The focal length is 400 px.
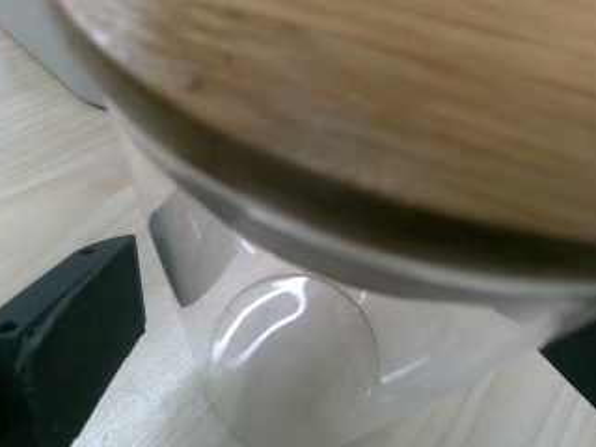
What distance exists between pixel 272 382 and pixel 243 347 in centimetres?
1.6

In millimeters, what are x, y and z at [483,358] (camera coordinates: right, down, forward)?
(67, 49, 147)

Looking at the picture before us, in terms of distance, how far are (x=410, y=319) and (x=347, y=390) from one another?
3.6 cm

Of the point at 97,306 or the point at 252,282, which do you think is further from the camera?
the point at 252,282

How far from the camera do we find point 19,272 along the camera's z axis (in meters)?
0.143

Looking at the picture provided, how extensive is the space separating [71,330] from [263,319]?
85mm

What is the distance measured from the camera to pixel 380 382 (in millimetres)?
138

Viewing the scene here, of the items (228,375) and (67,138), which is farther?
(67,138)

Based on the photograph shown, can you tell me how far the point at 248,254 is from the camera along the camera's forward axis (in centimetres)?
15.9

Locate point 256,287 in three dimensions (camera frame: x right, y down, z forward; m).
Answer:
(-0.016, 0.024, 0.151)

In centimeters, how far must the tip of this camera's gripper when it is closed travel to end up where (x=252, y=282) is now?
5.0

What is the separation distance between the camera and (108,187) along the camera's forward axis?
0.555 feet

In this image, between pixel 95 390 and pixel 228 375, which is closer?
pixel 95 390

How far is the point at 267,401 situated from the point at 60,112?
0.536 ft

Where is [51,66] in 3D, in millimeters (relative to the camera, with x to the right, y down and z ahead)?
(-122, -78, 194)

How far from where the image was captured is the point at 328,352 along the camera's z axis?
0.462ft

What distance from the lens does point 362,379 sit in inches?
5.40

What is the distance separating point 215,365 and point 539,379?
115mm

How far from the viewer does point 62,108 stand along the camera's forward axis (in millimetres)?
191

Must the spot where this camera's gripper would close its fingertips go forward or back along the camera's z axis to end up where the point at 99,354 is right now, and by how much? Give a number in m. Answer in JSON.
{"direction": "back", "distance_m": 0.039}

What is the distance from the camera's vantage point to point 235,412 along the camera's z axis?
0.126 m

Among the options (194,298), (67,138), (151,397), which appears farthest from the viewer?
(67,138)

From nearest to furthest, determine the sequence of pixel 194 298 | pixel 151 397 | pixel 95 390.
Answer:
pixel 95 390 < pixel 151 397 < pixel 194 298

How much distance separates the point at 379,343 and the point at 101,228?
115 millimetres

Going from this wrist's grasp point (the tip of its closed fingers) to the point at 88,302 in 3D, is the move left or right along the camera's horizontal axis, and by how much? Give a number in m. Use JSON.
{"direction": "left", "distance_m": 0.044}

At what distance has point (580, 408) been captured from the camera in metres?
0.142

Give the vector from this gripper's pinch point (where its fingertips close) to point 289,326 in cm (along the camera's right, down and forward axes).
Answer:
(-1.1, 3.1, 3.2)
